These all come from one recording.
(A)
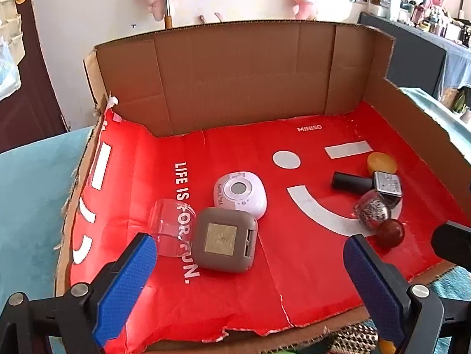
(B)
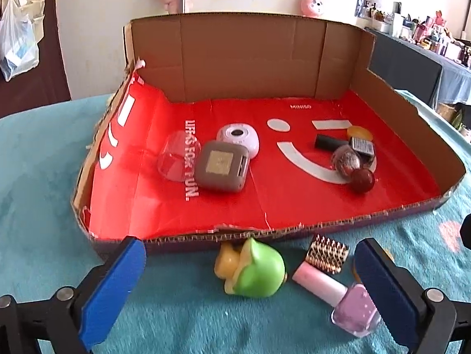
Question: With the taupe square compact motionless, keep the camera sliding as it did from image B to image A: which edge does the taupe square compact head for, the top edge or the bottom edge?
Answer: The bottom edge.

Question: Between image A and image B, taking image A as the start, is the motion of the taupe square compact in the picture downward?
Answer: No.

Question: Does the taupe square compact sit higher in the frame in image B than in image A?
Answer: Yes.

